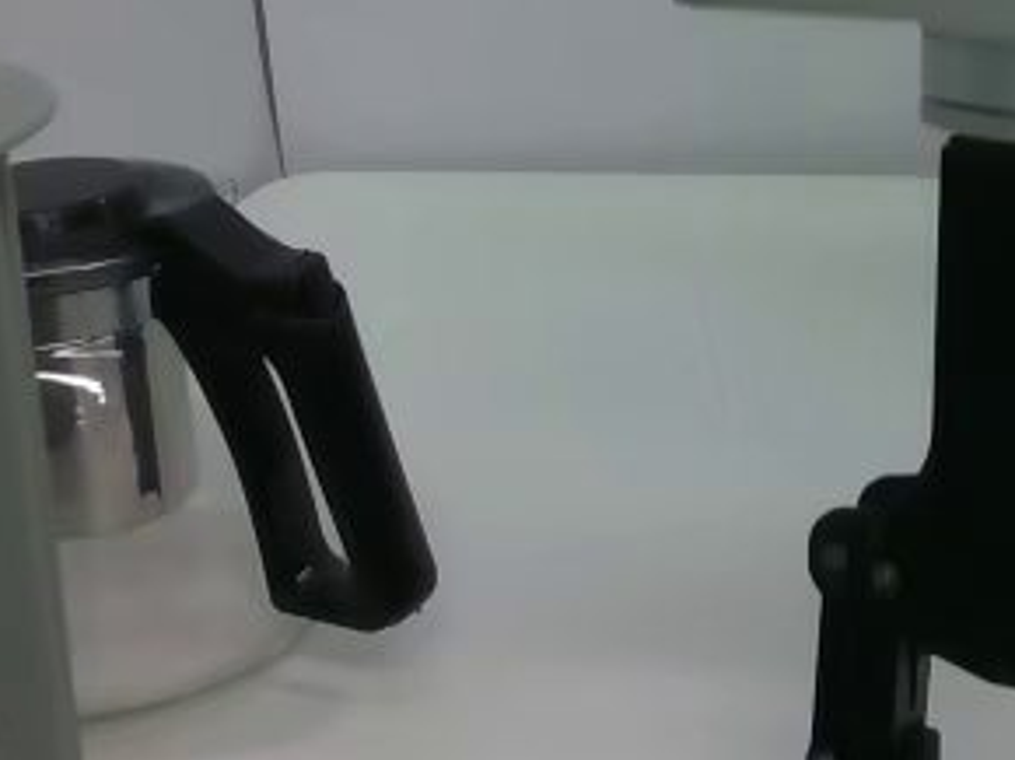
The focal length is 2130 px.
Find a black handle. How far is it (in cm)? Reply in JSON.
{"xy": [253, 309], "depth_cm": 47.2}
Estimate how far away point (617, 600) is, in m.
0.539
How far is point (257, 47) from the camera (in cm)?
91.0
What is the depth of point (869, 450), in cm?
61.1
